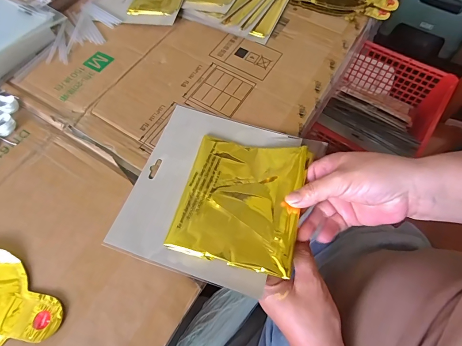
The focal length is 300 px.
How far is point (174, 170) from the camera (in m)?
0.314
